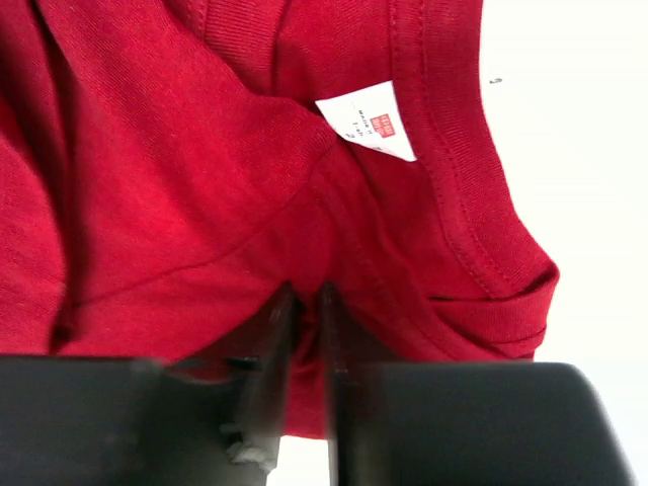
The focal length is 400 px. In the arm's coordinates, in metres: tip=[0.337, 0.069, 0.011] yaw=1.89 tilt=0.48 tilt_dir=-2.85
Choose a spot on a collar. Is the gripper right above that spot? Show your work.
Collar: at (446, 152)
Spot straight below the gripper: (307, 293)
Error right in the picture ~ 0.042 m
Error up in the picture ~ 0.054 m
Picture right, in the arm's axes = (cos(yaw), sin(yaw)) = (cos(1.89), sin(1.89)) = (-0.314, 0.949)
Picture up, in the arm's axes = (-sin(yaw), cos(yaw)) = (-0.949, -0.314)
Move = error right * picture right + error up * picture up = 0.042 * (-0.314, 0.949) + 0.054 * (-0.949, -0.314) = (-0.064, 0.023) m
New position = tip + move = (0.337, 0.069) + (-0.064, 0.023) = (0.273, 0.092) m
Length of the move = sqrt((-0.064)**2 + 0.023**2) = 0.068 m
Lined up (within 0.02 m)? 0.068 >= 0.02, so no
